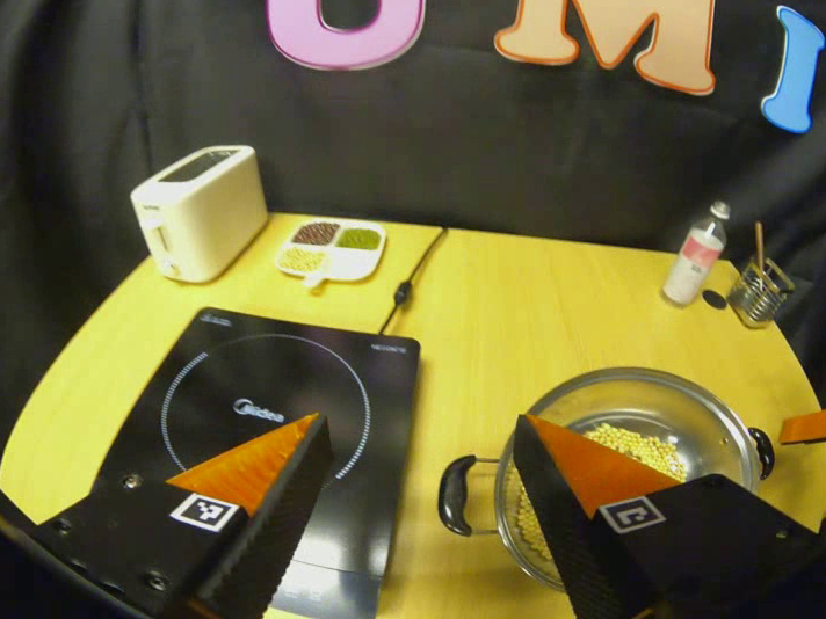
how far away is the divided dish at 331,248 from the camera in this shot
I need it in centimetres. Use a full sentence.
Relative to the camera, the divided dish at 331,248 sits at a depth of 54.0 centimetres.

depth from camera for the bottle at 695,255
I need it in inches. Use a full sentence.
From where the picture was taken, the bottle at 695,255 is about 16.2 inches away.

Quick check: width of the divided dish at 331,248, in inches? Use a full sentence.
The breadth of the divided dish at 331,248 is about 6.3 inches.

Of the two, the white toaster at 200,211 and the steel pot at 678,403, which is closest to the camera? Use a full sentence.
For the white toaster at 200,211 versus the steel pot at 678,403, closer to the camera is the steel pot.

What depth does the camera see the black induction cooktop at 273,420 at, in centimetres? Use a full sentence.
In camera coordinates, the black induction cooktop at 273,420 has a depth of 27.1 centimetres.

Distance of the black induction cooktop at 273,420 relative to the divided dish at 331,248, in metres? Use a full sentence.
The straight-line distance between the divided dish at 331,248 and the black induction cooktop at 273,420 is 0.322 metres.

